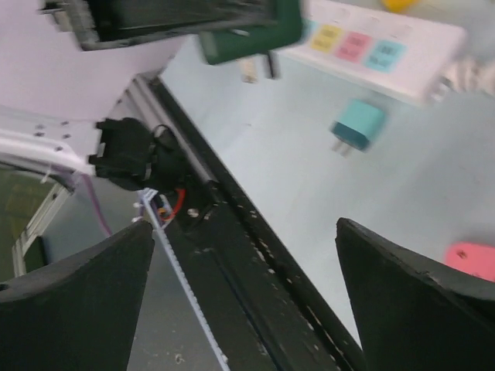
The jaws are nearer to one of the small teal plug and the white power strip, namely the small teal plug.
